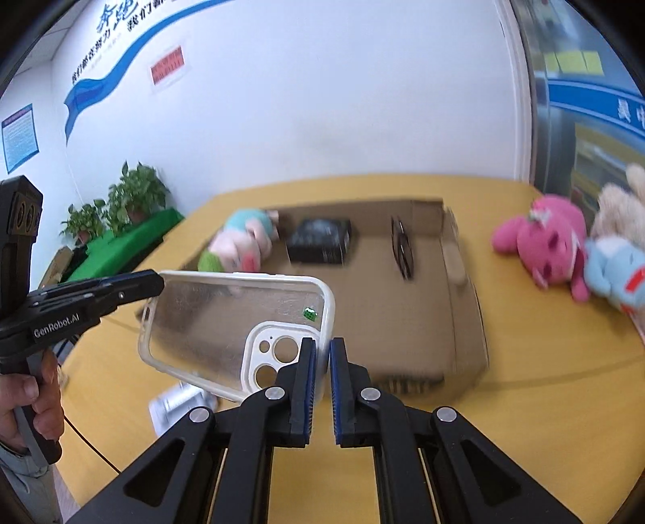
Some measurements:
how about the white phone stand at (177, 403), is it farther than 10 cm from the camera
A: Yes
B: No
=> A
how about the open cardboard box at (464, 322), is it farther than 20 cm from the camera
A: No
B: Yes
=> B
how about pixel (363, 289), is it farther than 22 cm from the camera
A: Yes
B: No
=> A
how about pixel (237, 175), is it farther than 160 cm from the camera
A: Yes
B: No
=> B
